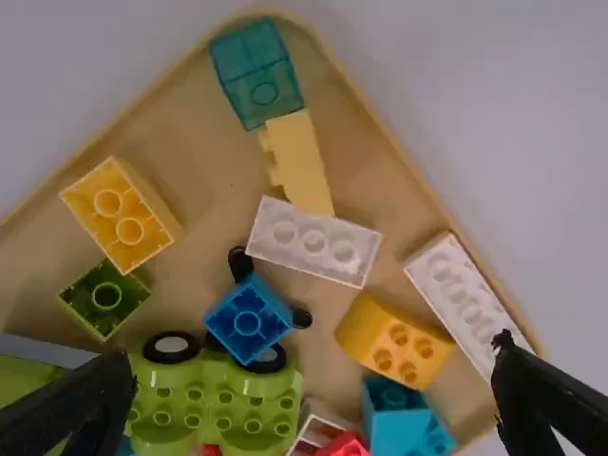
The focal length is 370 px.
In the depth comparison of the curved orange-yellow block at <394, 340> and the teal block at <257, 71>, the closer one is the teal block.
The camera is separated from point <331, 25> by seven inches.
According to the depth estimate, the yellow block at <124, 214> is seven inches from the camera.
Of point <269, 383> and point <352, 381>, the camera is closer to point <269, 383>.
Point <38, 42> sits seven inches from the camera.
